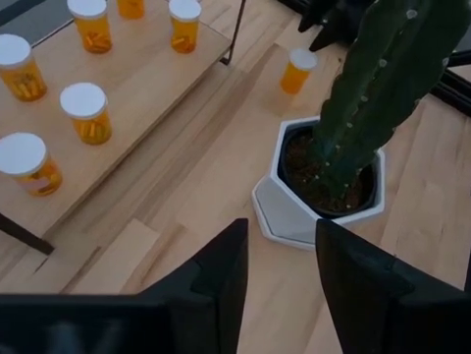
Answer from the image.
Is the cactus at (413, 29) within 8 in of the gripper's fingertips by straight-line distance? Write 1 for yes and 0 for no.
1
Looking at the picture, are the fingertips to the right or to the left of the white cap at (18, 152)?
right
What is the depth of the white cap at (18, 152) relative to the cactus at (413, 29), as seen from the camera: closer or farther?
farther
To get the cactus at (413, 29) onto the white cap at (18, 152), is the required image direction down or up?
down
